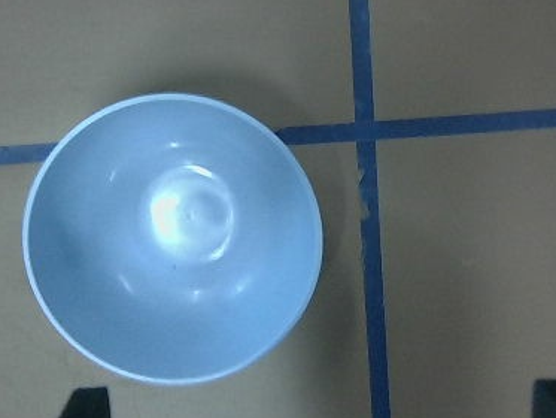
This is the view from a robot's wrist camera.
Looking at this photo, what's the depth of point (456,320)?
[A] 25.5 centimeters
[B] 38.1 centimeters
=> B
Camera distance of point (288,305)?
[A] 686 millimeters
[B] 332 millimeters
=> B
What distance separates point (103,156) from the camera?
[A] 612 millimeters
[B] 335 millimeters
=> B
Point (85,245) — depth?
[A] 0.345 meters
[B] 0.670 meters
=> A
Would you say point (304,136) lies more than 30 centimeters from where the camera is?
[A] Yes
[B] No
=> A
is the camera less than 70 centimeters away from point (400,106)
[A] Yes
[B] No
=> A
